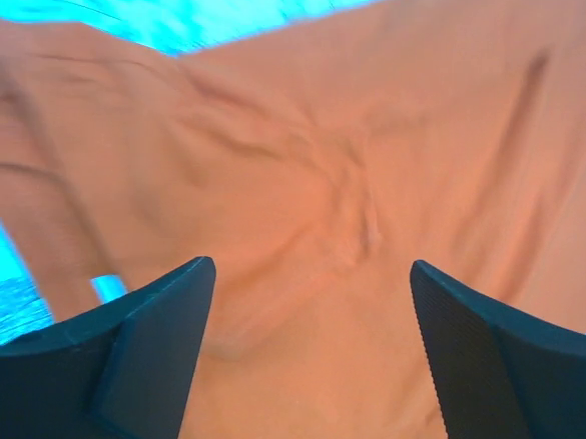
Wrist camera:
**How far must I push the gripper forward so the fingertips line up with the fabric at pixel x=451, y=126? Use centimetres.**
Approximately 16.1 centimetres.

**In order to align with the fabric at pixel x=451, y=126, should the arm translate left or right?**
Should be right.

